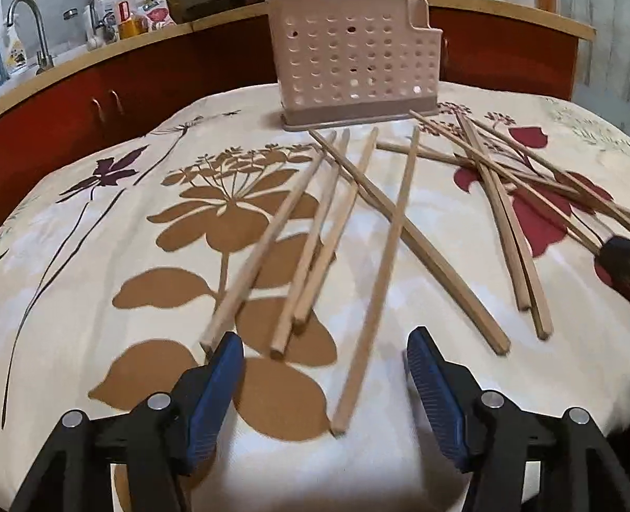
Relative to the camera, pixel (120, 216) sits at a depth of 0.236 m.
The distance from the camera to pixel (124, 104) is 0.674 m.
Ranking pixel (569, 254) and pixel (293, 477) by depth, the farther comes out as pixel (569, 254).
